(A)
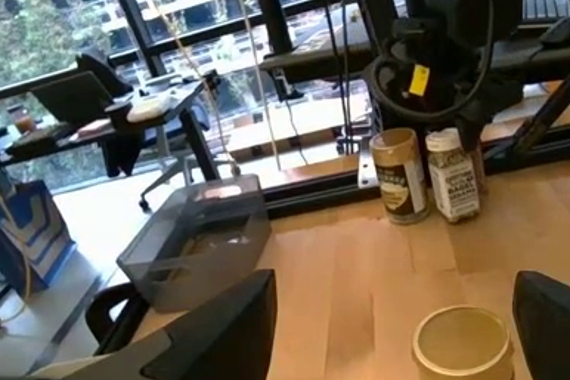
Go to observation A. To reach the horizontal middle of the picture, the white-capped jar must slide left.
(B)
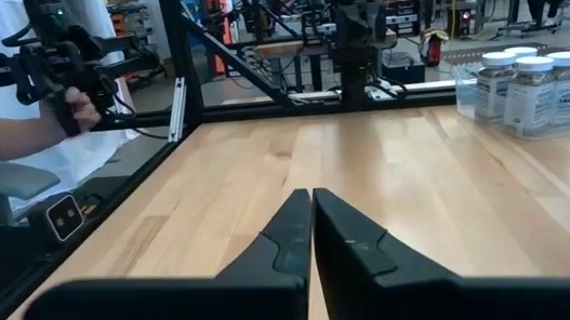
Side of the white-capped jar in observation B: right.
